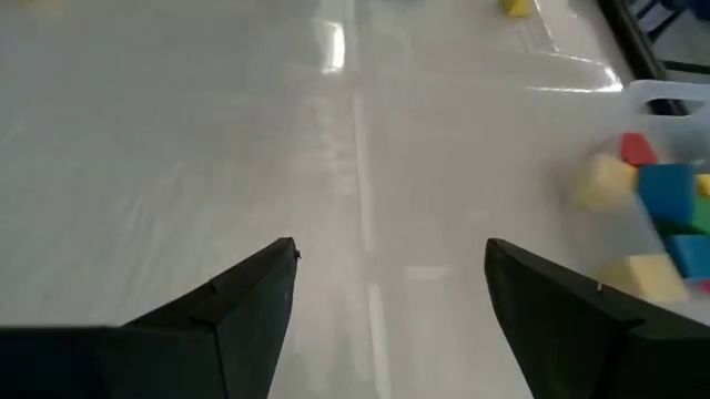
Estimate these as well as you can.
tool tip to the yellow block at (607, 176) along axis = 15.4 centimeters
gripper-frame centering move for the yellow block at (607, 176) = 17.3 centimeters to the right and 2.0 centimeters down
